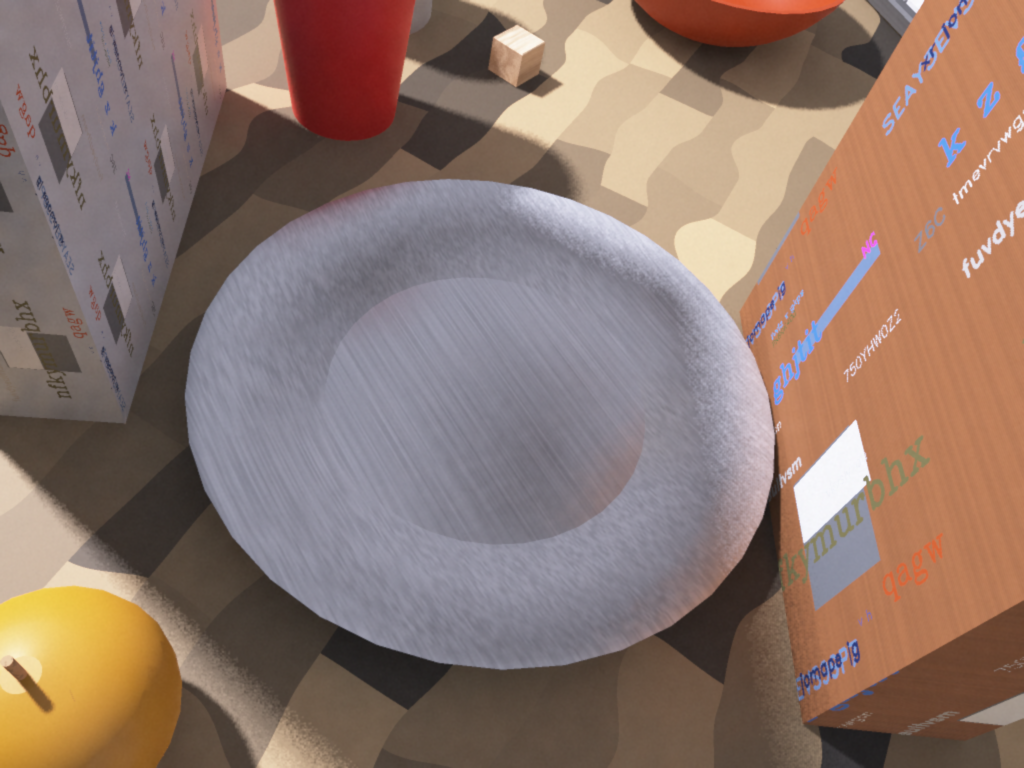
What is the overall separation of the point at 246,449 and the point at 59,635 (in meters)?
0.092

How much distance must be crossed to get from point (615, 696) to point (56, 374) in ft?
0.684

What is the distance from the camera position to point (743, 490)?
0.297 m

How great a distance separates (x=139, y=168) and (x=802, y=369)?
247 mm

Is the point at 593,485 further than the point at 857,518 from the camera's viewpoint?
Yes

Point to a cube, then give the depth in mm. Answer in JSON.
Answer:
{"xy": [516, 55], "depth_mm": 435}

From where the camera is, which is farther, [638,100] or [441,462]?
[638,100]

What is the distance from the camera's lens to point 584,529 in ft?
0.952

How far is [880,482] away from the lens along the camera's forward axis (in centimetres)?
24.1

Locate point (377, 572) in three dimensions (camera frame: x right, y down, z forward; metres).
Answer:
(-0.043, 0.060, 0.260)

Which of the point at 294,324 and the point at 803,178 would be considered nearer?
the point at 294,324

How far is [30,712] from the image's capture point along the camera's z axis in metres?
0.183

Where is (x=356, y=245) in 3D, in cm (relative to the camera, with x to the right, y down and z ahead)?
(-6.5, -5.8, 34.2)

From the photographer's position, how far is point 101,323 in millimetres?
257

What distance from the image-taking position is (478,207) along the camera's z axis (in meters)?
0.365

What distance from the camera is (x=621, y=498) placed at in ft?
0.985

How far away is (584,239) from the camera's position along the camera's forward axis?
1.198 ft

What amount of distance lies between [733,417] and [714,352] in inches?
1.26
